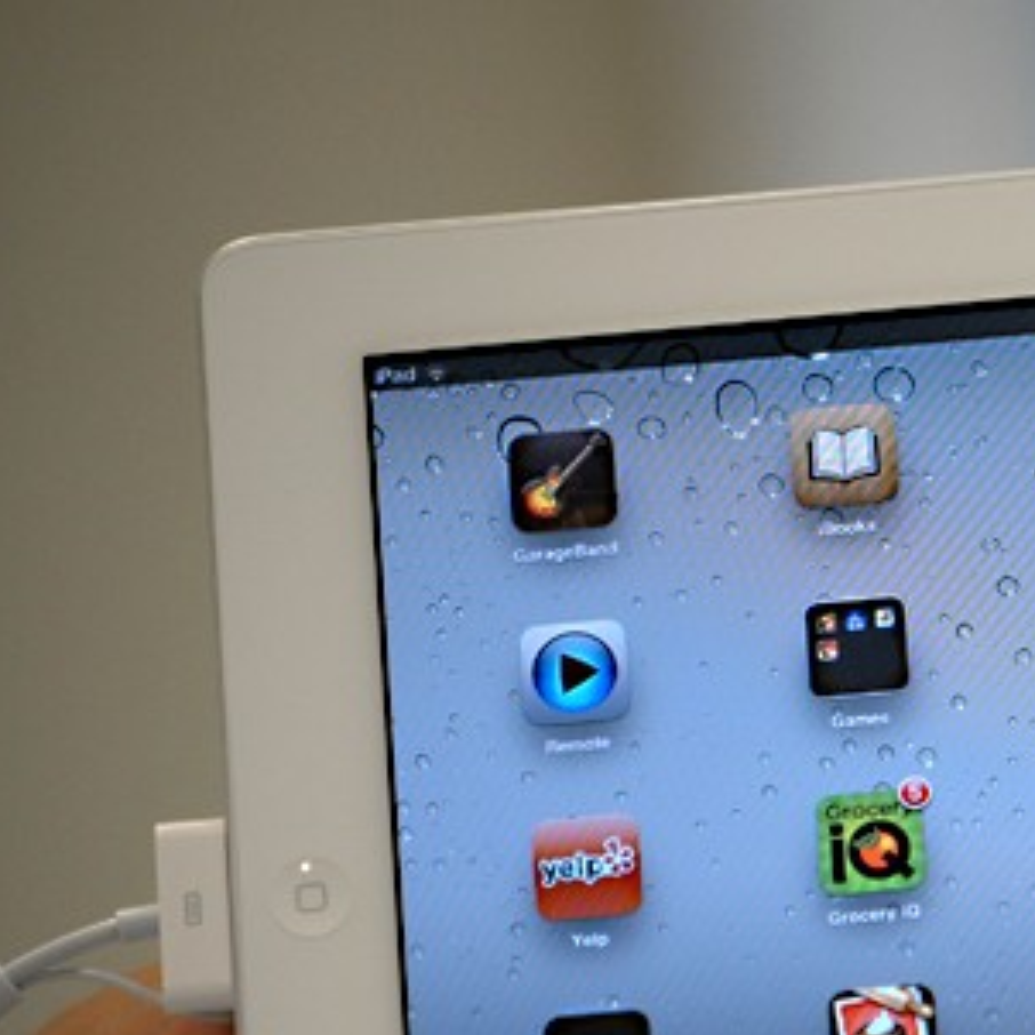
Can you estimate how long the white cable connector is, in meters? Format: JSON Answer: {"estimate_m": 0.025}
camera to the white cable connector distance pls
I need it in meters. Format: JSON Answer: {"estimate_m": 0.501}
